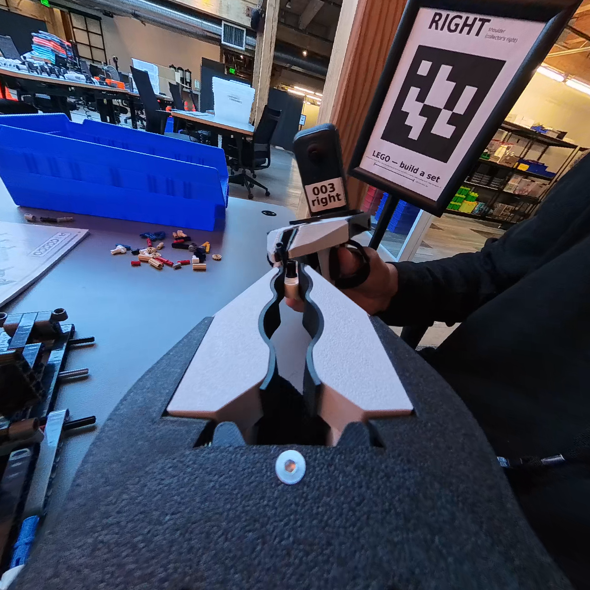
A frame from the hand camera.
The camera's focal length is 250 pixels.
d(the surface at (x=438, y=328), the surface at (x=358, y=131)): 122 centimetres
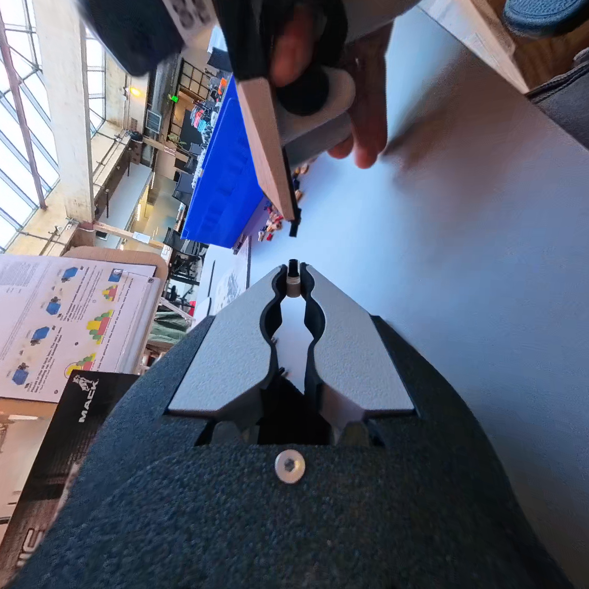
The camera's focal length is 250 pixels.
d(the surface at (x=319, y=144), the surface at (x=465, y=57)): 10 centimetres
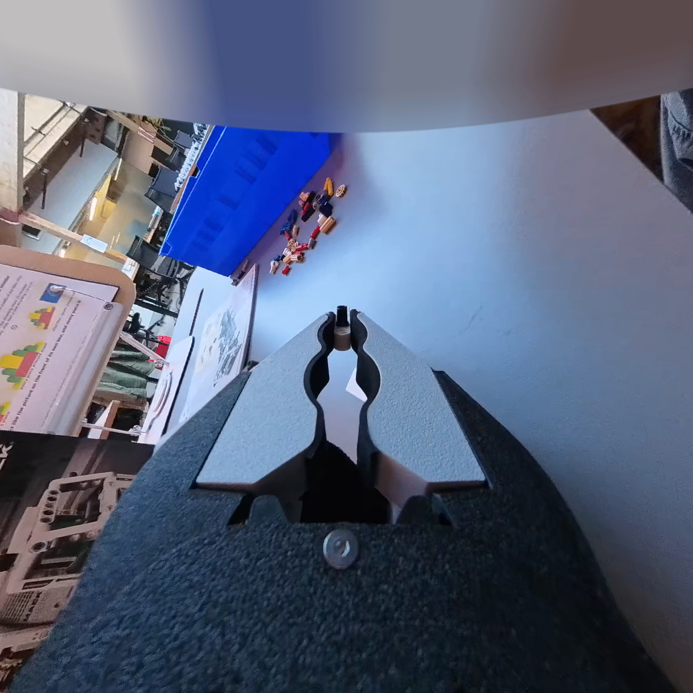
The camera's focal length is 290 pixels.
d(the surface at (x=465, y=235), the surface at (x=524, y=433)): 11 centimetres
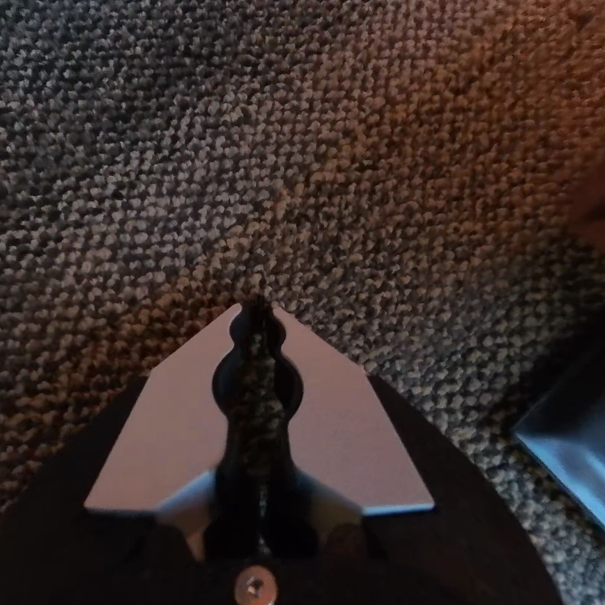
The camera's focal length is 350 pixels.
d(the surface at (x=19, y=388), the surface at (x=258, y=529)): 11 centimetres
